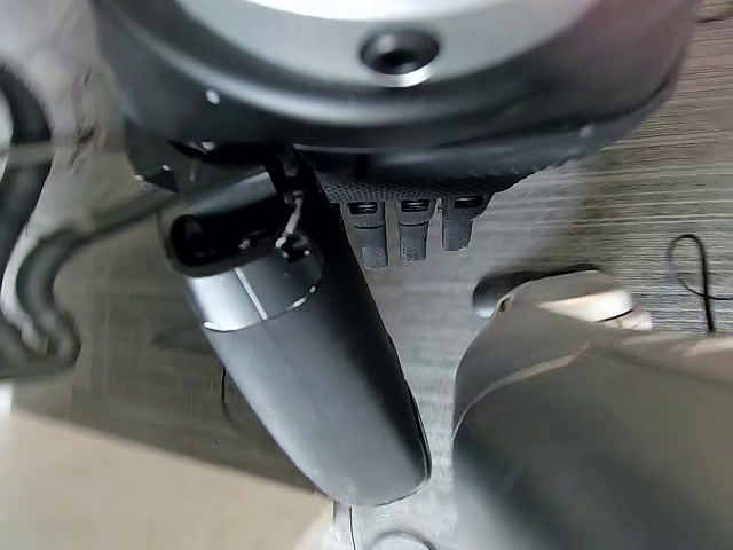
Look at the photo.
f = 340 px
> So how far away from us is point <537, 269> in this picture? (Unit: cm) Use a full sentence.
The distance from the camera to point <537, 269> comes out to 52.5 centimetres.
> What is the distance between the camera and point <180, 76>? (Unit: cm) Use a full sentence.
From the look of it, point <180, 76> is 4.6 centimetres from the camera.
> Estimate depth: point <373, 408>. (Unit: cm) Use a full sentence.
Point <373, 408> lies at roughly 7.4 centimetres from the camera.
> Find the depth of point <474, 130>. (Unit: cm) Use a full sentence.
The distance between the lens and point <474, 130> is 5.4 centimetres.
